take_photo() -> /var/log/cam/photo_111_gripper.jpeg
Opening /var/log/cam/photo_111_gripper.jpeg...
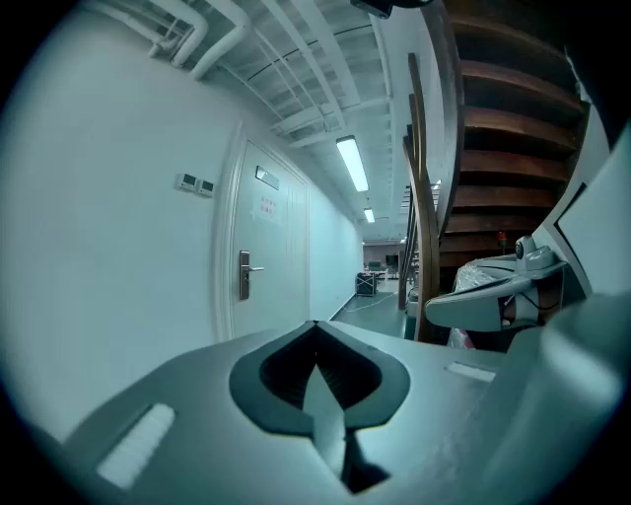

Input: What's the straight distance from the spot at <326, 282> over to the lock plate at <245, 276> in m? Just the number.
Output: 1.43
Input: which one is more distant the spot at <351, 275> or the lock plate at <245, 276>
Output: spot at <351, 275>
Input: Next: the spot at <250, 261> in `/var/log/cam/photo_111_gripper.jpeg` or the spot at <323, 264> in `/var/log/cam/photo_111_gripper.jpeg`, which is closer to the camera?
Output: spot at <250, 261> in `/var/log/cam/photo_111_gripper.jpeg`
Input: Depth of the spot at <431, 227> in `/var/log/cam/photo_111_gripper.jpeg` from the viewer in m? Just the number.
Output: 1.03
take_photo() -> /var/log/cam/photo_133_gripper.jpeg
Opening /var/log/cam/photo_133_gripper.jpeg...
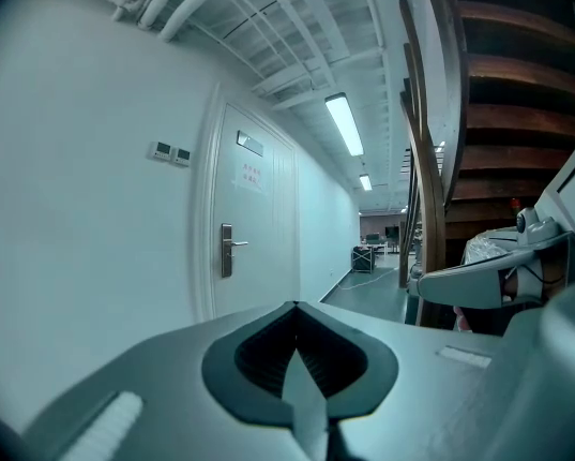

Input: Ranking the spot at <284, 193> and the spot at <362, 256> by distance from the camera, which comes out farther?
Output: spot at <362, 256>
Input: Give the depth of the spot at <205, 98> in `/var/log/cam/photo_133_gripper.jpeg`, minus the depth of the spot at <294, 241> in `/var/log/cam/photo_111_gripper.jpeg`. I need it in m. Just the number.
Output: -0.70
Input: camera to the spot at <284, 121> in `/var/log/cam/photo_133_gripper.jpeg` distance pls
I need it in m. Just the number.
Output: 1.49
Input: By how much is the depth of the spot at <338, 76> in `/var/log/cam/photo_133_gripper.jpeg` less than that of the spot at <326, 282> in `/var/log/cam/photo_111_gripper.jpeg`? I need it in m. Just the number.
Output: 1.07
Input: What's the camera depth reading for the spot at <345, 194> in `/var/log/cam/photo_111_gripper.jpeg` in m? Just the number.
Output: 3.03
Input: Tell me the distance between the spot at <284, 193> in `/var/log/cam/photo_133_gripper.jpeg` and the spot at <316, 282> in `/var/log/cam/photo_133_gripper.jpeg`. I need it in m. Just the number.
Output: 1.25
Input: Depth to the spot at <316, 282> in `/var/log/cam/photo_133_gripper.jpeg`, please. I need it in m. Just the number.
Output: 2.05
